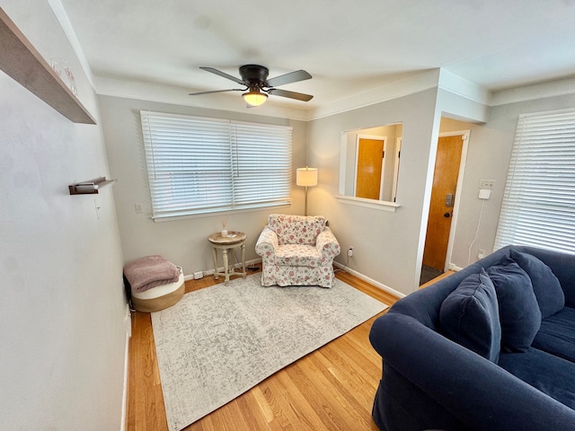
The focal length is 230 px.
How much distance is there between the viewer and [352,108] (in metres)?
3.05

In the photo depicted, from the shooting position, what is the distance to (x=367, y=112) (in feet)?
9.45

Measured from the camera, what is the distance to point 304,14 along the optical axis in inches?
55.5

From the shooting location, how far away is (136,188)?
2.71 metres

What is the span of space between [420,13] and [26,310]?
7.13ft

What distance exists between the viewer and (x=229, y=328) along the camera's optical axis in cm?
224

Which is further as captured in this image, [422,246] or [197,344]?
[422,246]

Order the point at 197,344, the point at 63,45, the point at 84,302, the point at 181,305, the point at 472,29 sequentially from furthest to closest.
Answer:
the point at 181,305, the point at 197,344, the point at 472,29, the point at 63,45, the point at 84,302

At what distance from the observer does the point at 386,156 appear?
405 cm

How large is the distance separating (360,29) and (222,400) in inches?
106

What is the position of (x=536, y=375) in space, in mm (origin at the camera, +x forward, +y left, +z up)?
(1221, -1326, -853)

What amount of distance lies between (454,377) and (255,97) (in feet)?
7.42

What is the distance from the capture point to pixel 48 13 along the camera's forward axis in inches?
42.6

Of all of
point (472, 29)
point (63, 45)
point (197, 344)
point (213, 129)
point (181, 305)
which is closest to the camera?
point (63, 45)

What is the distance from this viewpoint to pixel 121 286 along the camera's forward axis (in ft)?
7.39

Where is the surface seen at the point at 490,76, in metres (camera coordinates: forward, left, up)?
(2.34, -2.07, 1.42)

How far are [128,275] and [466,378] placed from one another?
9.34 ft

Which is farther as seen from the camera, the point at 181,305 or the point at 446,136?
the point at 446,136

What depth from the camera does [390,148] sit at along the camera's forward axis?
13.3ft

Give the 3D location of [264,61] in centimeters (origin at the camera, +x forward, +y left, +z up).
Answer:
(204, 20, 137)

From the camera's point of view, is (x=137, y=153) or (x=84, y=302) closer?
(x=84, y=302)

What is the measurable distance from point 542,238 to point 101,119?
16.6 ft

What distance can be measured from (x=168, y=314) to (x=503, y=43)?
377 cm
